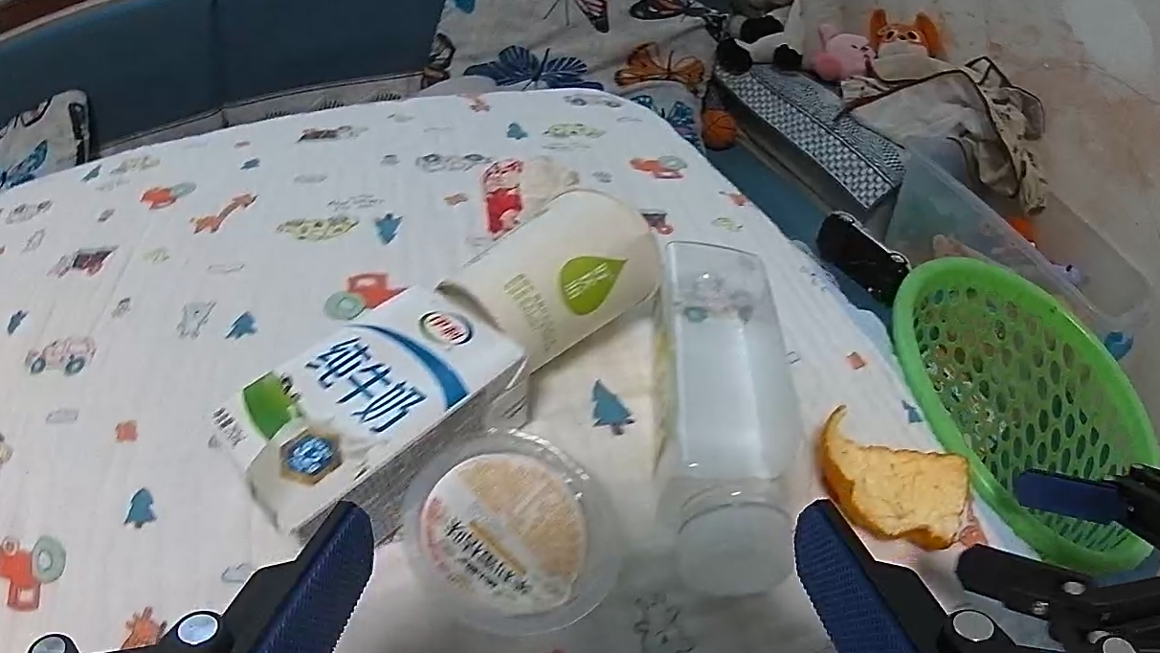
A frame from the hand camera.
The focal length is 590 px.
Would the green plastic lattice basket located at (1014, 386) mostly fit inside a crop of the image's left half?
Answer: no
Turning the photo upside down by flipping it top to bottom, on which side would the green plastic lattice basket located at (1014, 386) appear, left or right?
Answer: right
